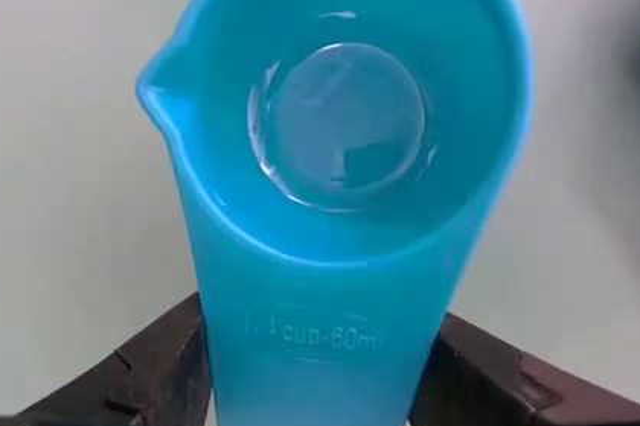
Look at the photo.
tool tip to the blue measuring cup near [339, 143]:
3.9 cm.
